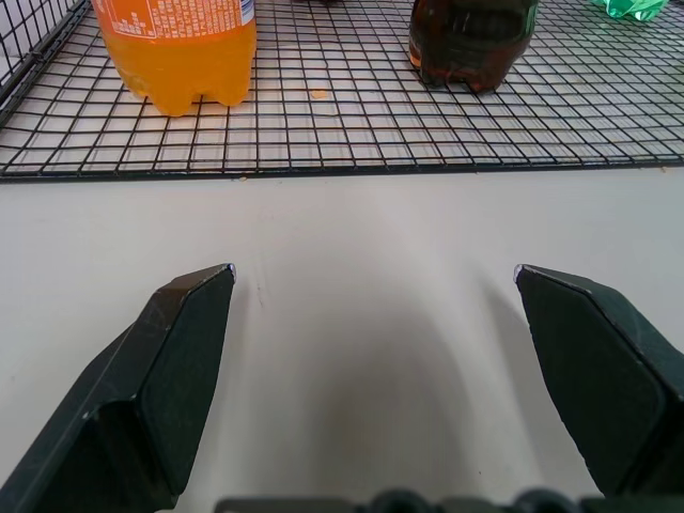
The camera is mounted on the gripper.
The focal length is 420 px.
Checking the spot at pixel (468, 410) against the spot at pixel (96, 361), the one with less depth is the spot at pixel (96, 361).
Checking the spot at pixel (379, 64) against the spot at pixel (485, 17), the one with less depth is the spot at pixel (485, 17).
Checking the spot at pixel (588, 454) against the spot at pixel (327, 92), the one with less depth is the spot at pixel (588, 454).
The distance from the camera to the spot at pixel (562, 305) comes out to 8.3 centimeters.
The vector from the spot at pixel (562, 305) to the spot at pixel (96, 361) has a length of 8.3 centimeters.
